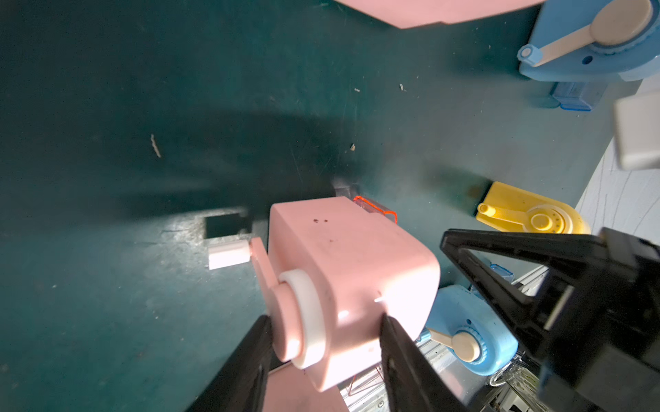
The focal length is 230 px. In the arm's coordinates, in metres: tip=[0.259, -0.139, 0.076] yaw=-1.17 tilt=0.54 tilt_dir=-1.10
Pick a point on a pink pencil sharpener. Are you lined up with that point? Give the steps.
Pink pencil sharpener: pixel (350, 256)
Where the gripper would land: (327, 332)
Error right in the image ≈ 0.013 m
Error up in the image ≈ 0.028 m
Image right, in the arm's axes = (cos(yaw), sin(yaw)) = (cos(-1.17), sin(-1.17)) = (0.390, -0.921)
Image up, in the arm's axes = (-sin(yaw), cos(yaw)) = (0.921, 0.390)
Move = error right × image right + error up × image up = 0.013 × (0.390, -0.921) + 0.028 × (0.921, 0.390) = (0.031, -0.001) m
New position = tip + move = (0.259, -0.139) + (0.031, -0.001) = (0.290, -0.140) m
Length of the move = √(0.031² + (-0.001)²) = 0.031 m
Lined up (within 0.02 m)? 0.031 ≥ 0.02, so no
